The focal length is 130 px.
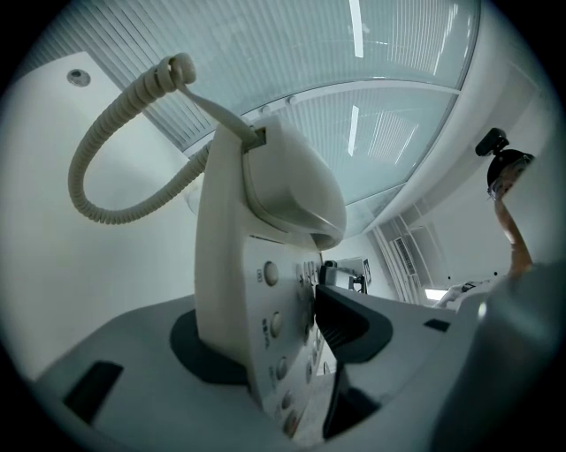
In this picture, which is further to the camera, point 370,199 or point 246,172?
point 370,199

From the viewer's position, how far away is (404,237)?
2.499 metres

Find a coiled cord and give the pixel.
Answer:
[116,116]

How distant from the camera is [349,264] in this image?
23.5 centimetres

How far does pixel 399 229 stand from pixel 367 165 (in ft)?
9.533

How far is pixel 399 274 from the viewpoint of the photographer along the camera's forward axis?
8.039 ft

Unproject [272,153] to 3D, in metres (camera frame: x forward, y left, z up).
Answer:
(0.050, 0.004, 0.029)

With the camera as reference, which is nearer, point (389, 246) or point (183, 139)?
point (183, 139)

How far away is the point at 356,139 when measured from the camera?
0.577 meters

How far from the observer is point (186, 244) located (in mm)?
289

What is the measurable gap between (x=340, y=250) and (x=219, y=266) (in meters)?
3.450

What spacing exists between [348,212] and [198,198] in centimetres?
151.3

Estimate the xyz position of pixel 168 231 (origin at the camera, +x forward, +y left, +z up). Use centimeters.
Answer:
(25.0, 26.4, -1.7)

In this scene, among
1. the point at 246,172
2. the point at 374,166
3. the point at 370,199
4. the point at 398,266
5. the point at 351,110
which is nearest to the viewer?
the point at 246,172

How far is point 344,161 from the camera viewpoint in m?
0.711

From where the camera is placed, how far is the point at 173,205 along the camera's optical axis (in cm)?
28.4

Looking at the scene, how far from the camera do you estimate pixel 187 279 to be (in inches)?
10.14

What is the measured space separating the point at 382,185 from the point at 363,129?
83.9cm
